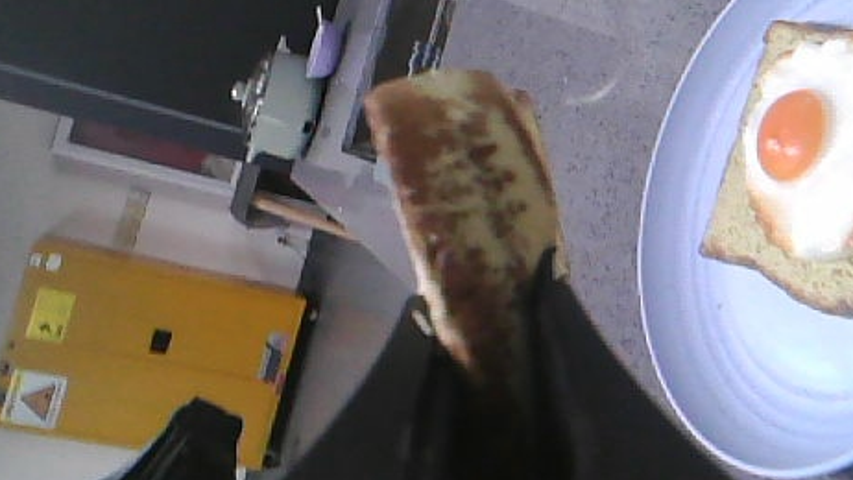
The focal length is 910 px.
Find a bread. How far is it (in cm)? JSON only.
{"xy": [455, 137], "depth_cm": 10.5}
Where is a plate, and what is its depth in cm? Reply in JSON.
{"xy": [787, 390], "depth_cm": 37.2}
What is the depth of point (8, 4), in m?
2.071
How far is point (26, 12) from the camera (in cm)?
208.1
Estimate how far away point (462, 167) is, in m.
0.103
